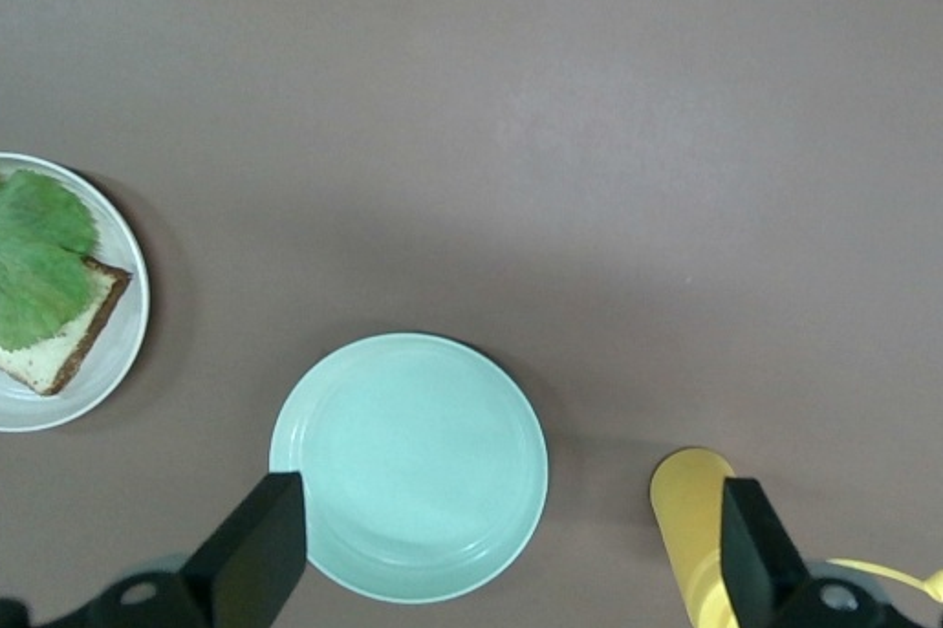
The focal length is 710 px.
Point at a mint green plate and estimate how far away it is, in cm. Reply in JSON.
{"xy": [412, 440], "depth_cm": 51.9}
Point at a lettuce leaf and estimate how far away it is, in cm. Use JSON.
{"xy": [35, 229], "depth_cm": 49.5}
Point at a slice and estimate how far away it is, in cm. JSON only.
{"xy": [43, 367], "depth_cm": 51.1}
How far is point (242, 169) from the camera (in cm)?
51.5
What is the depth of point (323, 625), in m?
0.538
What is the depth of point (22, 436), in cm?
53.1
